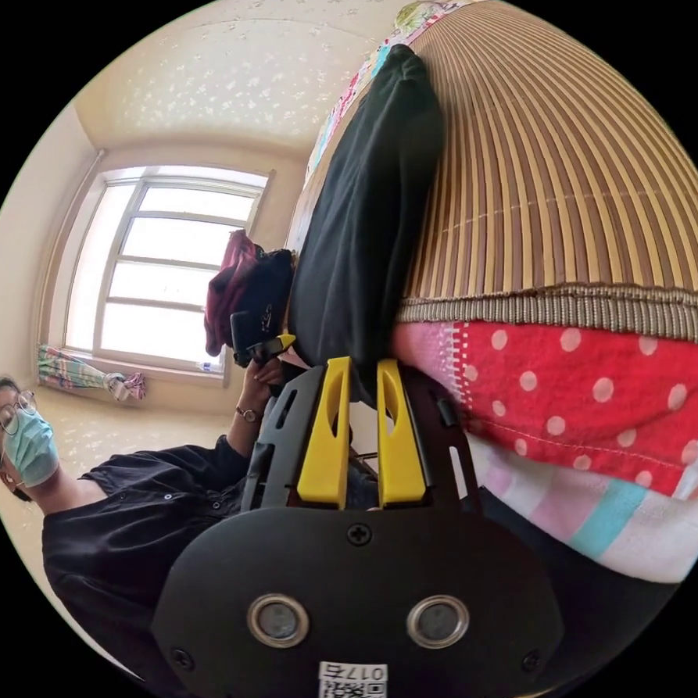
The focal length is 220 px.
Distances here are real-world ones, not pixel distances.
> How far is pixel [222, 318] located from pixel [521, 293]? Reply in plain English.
The distance of pixel [222, 318] from pixel [521, 293] is about 25.8in.
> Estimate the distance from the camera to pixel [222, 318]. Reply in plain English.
Pixel [222, 318] appears at a camera distance of 22.2in.
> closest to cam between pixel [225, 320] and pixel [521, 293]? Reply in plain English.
Between pixel [225, 320] and pixel [521, 293], the lens is nearest to pixel [521, 293].
